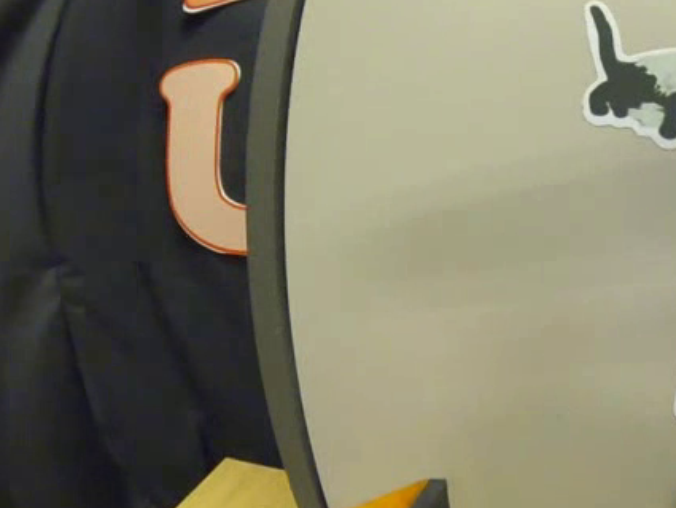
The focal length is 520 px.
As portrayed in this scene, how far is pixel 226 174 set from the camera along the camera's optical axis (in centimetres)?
71.5

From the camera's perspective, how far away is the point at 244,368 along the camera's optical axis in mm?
773

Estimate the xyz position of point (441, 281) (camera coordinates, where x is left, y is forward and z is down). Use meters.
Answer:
(-0.030, 0.144, 0.009)

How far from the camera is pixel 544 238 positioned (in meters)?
0.13

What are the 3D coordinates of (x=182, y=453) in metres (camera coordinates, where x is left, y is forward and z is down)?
(0.329, 0.859, 0.393)

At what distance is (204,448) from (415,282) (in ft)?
2.78

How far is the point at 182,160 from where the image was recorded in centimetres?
74.5

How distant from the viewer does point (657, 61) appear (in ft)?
0.35

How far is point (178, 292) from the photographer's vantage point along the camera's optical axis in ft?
2.60

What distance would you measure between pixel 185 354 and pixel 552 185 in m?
0.79

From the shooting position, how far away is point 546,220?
12.7 centimetres

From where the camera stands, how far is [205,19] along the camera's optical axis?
706 millimetres

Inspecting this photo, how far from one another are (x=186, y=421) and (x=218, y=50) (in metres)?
0.67

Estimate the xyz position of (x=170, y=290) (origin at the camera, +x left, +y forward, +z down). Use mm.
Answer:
(279, 799, 63)

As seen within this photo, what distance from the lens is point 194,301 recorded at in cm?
78.3
